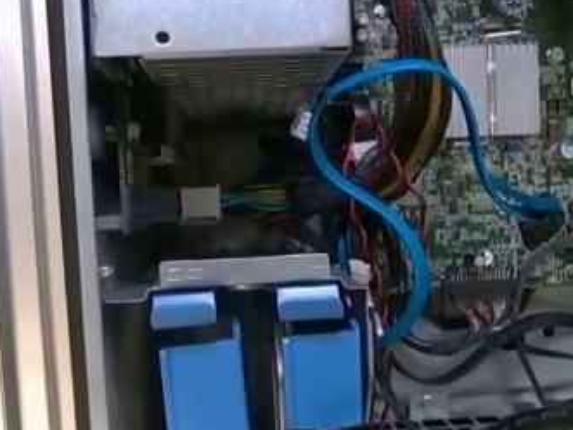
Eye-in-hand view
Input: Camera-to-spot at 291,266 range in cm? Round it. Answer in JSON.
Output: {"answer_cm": 18}
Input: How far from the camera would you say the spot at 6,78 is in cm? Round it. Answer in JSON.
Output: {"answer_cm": 33}
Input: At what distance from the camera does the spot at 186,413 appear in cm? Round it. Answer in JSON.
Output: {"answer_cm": 17}
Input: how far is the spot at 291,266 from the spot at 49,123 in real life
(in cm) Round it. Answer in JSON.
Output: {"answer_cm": 20}
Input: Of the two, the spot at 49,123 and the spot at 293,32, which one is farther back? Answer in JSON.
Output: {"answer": "spot at 49,123"}
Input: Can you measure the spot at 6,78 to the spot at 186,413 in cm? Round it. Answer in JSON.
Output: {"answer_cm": 22}
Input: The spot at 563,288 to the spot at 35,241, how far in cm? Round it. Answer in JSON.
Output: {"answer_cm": 26}
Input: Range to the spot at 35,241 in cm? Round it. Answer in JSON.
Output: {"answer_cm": 33}
